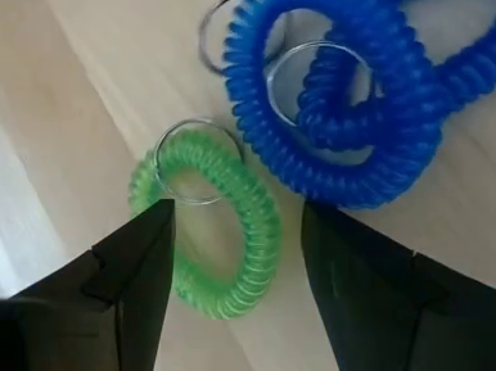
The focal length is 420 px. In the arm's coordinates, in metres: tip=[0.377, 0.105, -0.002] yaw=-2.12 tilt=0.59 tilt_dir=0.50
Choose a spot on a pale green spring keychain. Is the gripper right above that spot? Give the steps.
Pale green spring keychain: pixel (189, 150)
Going straight down, the gripper lands at: (243, 216)
Offset right in the picture ≈ -0.014 m
Offset up in the picture ≈ 0.017 m
Picture right, in the arm's axes = (cos(yaw), sin(yaw)) = (cos(-2.12), sin(-2.12)) = (-0.522, -0.853)
Picture up, in the arm's axes = (-sin(yaw), cos(yaw)) = (0.853, -0.522)
Move = offset right × picture right + offset up × picture up = -0.014 × (-0.522, -0.853) + 0.017 × (0.853, -0.522) = (0.022, 0.003) m
Target = tip + move = (0.377, 0.105) + (0.022, 0.003) = (0.399, 0.108) m
Distance to move = √(0.022² + 0.003²) = 0.022 m
Lined up (within 0.02 m)? 0.022 ≥ 0.02, so no
